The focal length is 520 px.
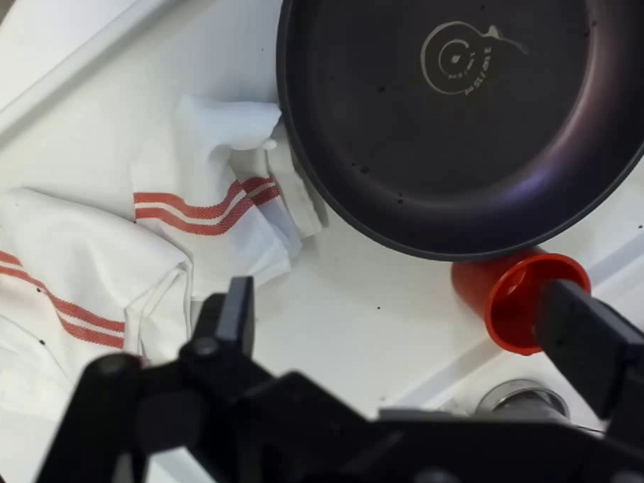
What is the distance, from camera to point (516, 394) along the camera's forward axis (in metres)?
0.513

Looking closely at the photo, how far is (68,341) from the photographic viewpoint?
1.396 feet

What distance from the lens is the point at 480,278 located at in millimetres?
433

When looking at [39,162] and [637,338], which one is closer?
[637,338]

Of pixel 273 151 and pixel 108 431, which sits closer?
pixel 108 431

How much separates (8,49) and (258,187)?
0.695 feet

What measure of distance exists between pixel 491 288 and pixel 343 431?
13.76 inches

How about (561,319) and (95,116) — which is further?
(95,116)

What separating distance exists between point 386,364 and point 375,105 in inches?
9.59

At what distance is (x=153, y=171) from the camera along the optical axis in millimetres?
406

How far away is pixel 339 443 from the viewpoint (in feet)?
0.268

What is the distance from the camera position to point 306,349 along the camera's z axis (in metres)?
0.494

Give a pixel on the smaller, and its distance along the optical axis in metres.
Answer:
(217, 196), 0.372 metres

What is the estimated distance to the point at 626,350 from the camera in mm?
130

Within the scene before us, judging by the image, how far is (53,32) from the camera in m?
0.376

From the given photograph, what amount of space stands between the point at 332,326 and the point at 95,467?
0.413m

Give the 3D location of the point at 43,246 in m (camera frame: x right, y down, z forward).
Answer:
(-0.218, 0.004, 0.396)

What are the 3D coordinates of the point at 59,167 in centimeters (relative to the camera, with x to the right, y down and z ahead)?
(-21.2, -5.9, 40.8)
